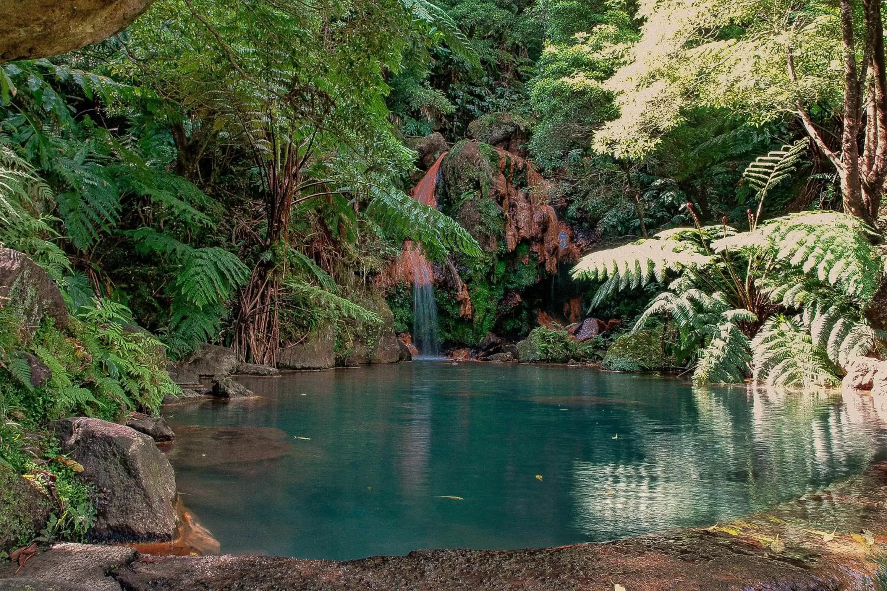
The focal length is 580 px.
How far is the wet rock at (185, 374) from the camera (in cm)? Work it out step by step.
Endpoints: (168, 373), (199, 377)
True span ≈ 27.8 cm
Apparent span = sqrt((199 - 168)^2 + (377 - 373)^2) = 31 px
Depth = focal length * true span / apparent span = 580 * 27.8 / 31 = 520.1 cm
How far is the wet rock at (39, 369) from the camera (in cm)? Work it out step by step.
Endpoints: (29, 353), (39, 386)
True span ≈ 11.7 cm
Apparent span = sqrt((39 - 29)^2 + (386 - 353)^2) = 34 px
Depth = focal length * true span / apparent span = 580 * 11.7 / 34 = 199.6 cm
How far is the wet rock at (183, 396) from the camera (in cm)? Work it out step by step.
Endpoints: (162, 402), (204, 395)
True span ≈ 32.8 cm
Apparent span = sqrt((204 - 162)^2 + (402 - 395)^2) = 43 px
Depth = focal length * true span / apparent span = 580 * 32.8 / 43 = 442.4 cm
